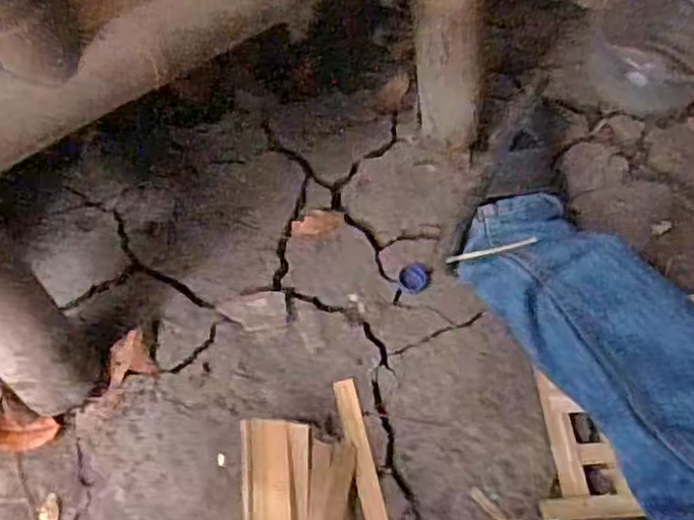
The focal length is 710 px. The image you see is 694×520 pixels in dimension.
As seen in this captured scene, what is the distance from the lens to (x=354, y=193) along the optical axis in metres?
0.874

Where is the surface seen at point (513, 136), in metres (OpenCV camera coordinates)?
(0.187, -0.139, 0.800)

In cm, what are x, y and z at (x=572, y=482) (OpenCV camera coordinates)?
(21.7, 21.4, 68.8)

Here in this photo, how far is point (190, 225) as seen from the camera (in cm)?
87.8

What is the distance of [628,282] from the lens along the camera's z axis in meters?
0.689

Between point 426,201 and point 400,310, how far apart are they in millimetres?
147

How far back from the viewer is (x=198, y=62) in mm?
604

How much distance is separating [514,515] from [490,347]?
0.184 m

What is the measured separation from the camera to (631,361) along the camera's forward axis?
2.088ft

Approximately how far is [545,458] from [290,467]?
0.254 m

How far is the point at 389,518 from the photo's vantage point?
69.0 cm

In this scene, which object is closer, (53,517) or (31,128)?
(31,128)

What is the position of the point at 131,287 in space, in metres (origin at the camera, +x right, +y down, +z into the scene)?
(-0.255, 0.032, 0.832)

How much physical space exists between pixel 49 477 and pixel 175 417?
0.140 metres

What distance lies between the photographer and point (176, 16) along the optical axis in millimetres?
577

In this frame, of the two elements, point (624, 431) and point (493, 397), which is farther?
point (493, 397)

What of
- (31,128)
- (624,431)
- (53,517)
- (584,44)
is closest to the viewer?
(31,128)

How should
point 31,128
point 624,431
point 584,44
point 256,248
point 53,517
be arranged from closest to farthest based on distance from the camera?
point 31,128 < point 624,431 < point 53,517 < point 256,248 < point 584,44

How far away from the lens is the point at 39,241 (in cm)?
88.8

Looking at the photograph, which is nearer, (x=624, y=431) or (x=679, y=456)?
(x=679, y=456)

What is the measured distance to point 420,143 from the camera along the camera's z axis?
2.953ft

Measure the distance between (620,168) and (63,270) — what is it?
702 millimetres

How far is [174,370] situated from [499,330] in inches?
14.30
